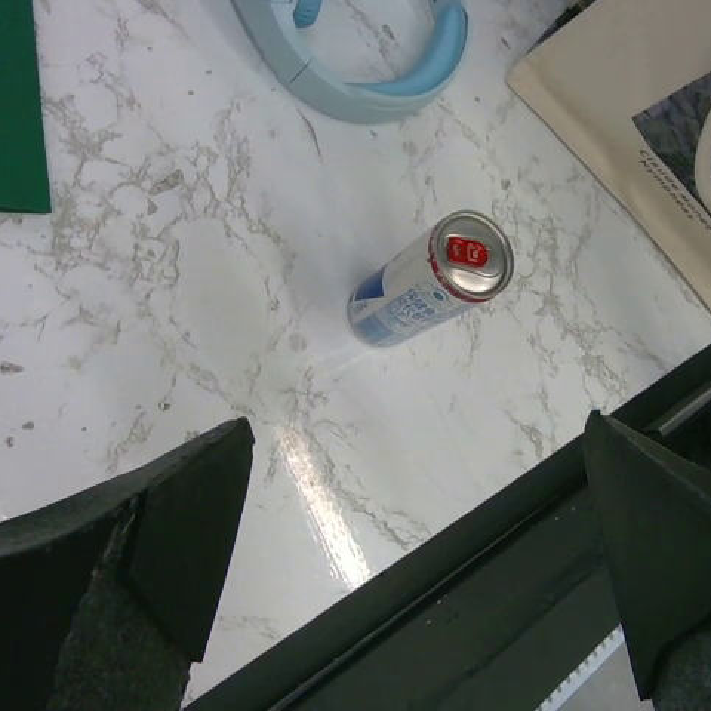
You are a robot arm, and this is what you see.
Does a 10 centimeters opening suffice to grasp the silver can across its width? True or false?
True.
What's the depth to the silver can?
31.2 centimeters.
